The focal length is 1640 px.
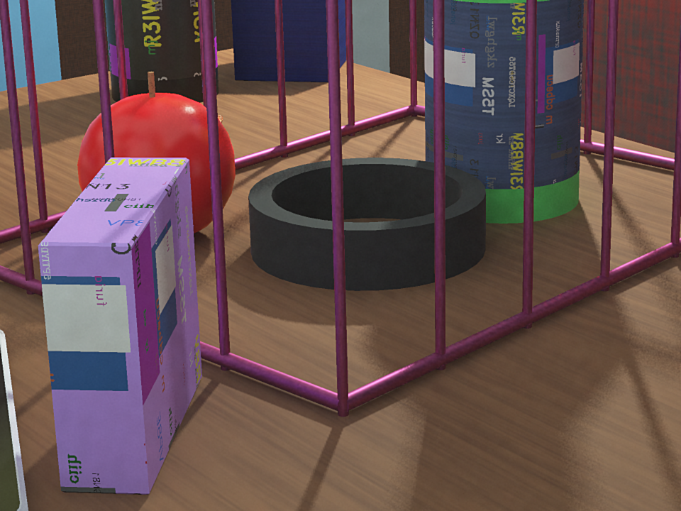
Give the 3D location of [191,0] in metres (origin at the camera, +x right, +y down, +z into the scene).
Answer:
(-0.079, -0.134, 0.865)

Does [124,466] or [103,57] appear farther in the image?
[103,57]

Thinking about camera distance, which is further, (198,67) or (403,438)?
(198,67)

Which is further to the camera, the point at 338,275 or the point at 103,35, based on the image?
the point at 103,35

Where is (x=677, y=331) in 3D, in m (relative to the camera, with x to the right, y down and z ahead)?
(0.117, 0.026, 0.572)

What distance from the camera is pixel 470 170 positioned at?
0.681 m

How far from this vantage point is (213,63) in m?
0.515

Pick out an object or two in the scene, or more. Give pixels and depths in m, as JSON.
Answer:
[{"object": "box", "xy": [122, 323], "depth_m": 0.451}]

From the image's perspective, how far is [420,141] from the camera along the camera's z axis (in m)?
0.804

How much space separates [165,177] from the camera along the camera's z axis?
49.9 centimetres

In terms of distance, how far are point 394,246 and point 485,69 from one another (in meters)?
0.097

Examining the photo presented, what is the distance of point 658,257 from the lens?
630 millimetres

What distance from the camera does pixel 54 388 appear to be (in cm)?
46.0

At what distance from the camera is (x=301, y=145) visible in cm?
78.9

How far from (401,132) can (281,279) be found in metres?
0.210

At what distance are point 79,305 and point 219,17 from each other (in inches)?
143.00

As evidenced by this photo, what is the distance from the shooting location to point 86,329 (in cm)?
45.3

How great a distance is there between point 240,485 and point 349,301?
14.5 centimetres
